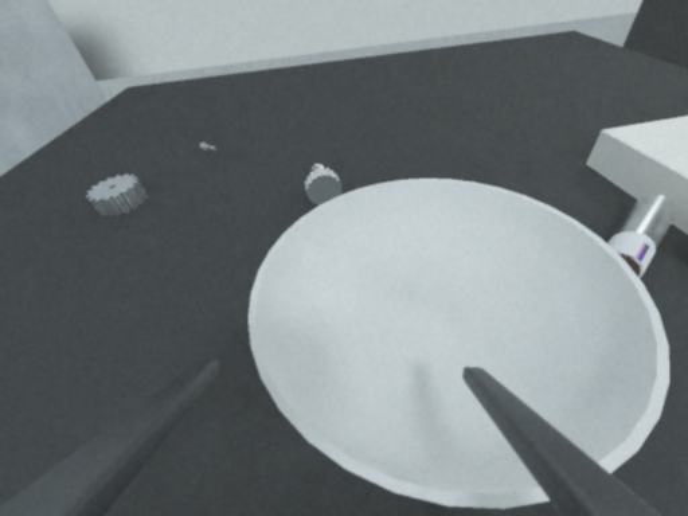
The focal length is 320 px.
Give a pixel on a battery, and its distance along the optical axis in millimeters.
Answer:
[642,231], 182 millimeters

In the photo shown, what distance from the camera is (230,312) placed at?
0.650 feet

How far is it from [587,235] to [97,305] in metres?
0.289

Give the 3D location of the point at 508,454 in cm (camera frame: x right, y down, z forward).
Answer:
(5.9, 7.0, 11.4)

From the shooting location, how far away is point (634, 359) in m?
0.116

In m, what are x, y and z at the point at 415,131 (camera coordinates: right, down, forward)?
(0.079, -0.140, 0.353)

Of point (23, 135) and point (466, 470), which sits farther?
point (23, 135)

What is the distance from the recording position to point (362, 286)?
0.195 metres

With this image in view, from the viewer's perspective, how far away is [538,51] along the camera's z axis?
0.514 meters

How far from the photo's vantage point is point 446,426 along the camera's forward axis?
0.134 metres

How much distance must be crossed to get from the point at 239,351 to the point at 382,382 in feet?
0.264

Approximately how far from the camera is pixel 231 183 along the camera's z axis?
1.024 feet

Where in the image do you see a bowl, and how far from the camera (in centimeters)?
(444,304), 18.1 centimeters

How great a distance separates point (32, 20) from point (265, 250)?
0.634 metres

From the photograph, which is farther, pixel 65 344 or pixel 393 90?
pixel 393 90

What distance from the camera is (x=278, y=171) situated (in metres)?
0.320

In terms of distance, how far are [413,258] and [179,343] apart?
149 mm

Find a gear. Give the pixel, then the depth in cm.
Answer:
[117,195], 28.1 cm

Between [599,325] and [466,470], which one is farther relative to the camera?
[599,325]

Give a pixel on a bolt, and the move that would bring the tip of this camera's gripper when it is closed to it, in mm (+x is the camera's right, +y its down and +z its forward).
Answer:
[323, 184], offset (-16, -95, 151)

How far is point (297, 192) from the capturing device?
288mm
